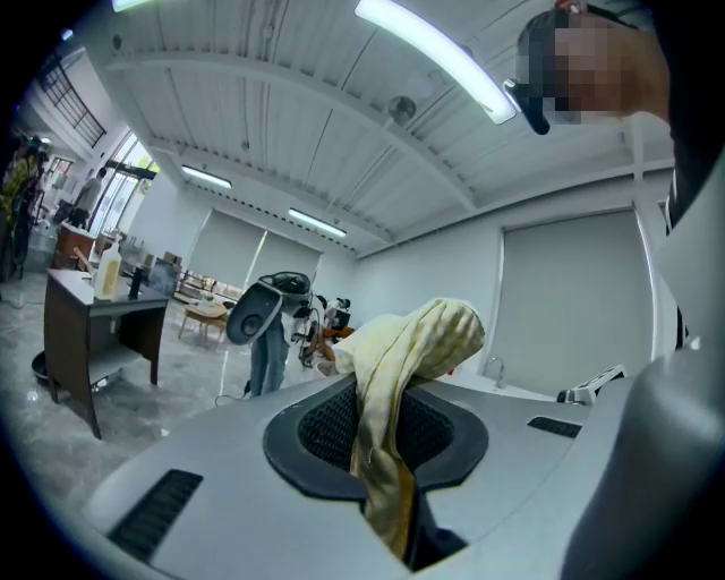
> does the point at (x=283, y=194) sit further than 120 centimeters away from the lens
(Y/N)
Y
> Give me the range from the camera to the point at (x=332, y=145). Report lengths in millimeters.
About 1700 millimeters from the camera.
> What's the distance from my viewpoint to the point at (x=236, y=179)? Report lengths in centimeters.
It's about 259.7 centimeters away.
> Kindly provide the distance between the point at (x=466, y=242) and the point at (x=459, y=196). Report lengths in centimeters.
My estimate is 64.5 centimeters.
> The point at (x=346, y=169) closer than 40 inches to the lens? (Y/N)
N
